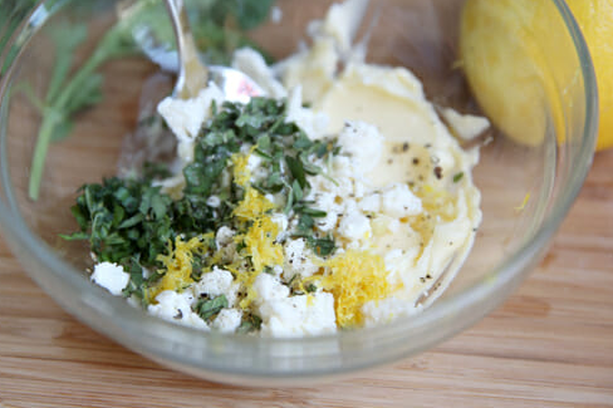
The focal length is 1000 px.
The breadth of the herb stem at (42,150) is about 4 millimetres.
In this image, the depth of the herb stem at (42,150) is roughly 271 millimetres.
